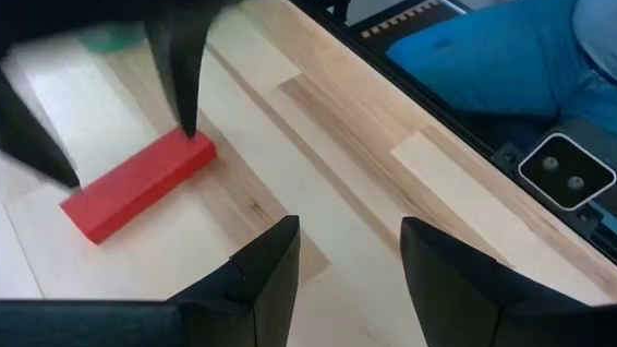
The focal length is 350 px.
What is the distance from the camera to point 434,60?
0.773 meters

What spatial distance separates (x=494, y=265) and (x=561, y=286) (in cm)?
18.9

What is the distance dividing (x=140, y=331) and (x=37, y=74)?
0.322 metres

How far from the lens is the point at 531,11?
2.348ft

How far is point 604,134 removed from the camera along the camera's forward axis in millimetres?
206

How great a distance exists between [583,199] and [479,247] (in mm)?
70

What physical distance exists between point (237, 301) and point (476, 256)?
0.166 ft

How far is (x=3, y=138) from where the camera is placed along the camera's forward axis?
12.5cm

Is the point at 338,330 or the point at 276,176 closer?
the point at 338,330

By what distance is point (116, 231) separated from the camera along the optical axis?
8.38 inches

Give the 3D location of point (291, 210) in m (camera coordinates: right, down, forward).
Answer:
(-0.011, 0.023, 0.227)

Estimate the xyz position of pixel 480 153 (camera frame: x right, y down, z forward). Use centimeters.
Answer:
(12.9, -1.5, 26.1)

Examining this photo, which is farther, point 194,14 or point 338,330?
point 338,330

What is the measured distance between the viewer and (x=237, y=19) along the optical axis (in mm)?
329

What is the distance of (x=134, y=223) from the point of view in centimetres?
21.7

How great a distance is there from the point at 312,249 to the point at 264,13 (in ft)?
0.781

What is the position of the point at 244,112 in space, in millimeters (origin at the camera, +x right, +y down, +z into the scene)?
(-48, -46, 268)

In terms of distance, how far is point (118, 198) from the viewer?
8.23 inches

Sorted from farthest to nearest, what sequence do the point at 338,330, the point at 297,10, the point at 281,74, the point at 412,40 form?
the point at 412,40
the point at 297,10
the point at 281,74
the point at 338,330

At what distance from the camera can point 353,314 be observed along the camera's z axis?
0.195 metres

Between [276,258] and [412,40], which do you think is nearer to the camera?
[276,258]

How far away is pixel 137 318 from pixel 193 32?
0.125 meters

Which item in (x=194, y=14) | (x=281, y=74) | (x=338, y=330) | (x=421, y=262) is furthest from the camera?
(x=281, y=74)
